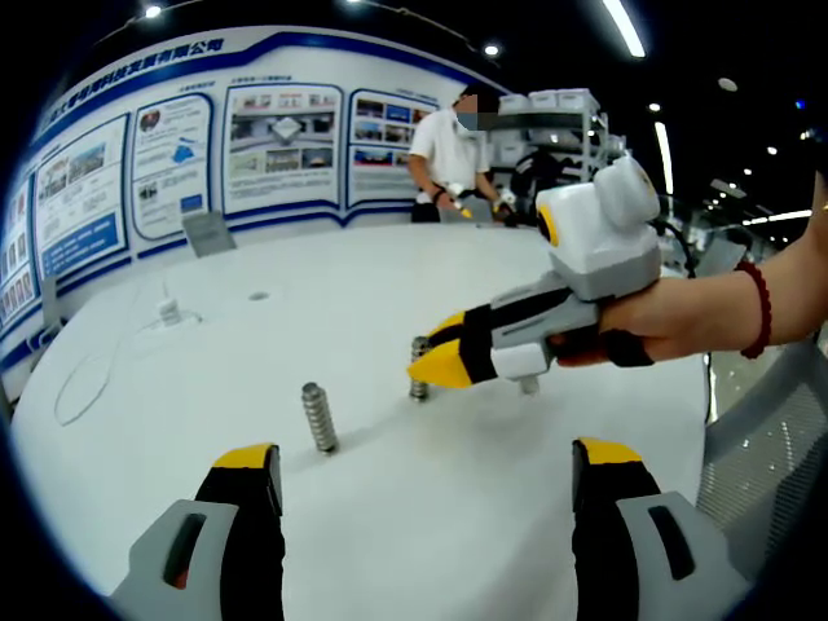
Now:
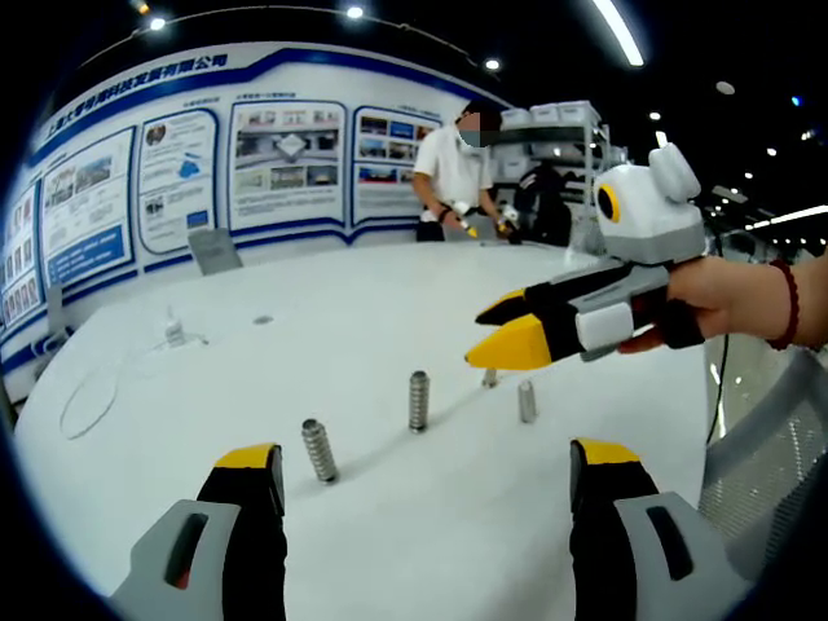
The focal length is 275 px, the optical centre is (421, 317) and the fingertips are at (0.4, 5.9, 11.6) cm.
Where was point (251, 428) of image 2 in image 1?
[247, 402]
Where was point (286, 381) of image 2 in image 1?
[282, 354]
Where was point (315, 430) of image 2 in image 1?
[315, 393]
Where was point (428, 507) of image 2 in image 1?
[432, 480]
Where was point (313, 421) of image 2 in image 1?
[313, 384]
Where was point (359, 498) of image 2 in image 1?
[360, 469]
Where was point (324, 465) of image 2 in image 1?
[324, 433]
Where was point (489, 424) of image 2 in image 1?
[491, 397]
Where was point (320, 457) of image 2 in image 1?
[320, 424]
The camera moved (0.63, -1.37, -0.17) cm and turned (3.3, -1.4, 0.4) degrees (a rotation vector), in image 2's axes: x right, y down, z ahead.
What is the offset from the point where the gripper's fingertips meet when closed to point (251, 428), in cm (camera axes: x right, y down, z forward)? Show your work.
Same point in image 1: (247, 402)
Lens distortion: too large to triangulate
Depth ~ 20.4 cm
Right of the camera ~ -15.8 cm
Down from the camera ~ 10.3 cm
Offset = (right, down, depth) - fingertips = (-15.8, 10.3, 20.4) - (0.4, 5.9, 11.6) = (-16.2, 4.4, 8.8) cm
Would the fingertips close on that exact spot? no
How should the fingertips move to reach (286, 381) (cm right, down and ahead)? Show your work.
Same point in image 1: (282, 354)
Lens distortion: too large to triangulate
Depth ~ 27.7 cm
Right of the camera ~ -15.2 cm
Down from the camera ~ 7.1 cm
Offset = (right, down, depth) - fingertips = (-15.2, 7.1, 27.7) - (0.4, 5.9, 11.6) = (-15.6, 1.2, 16.1) cm
Would the fingertips close on that exact spot? no
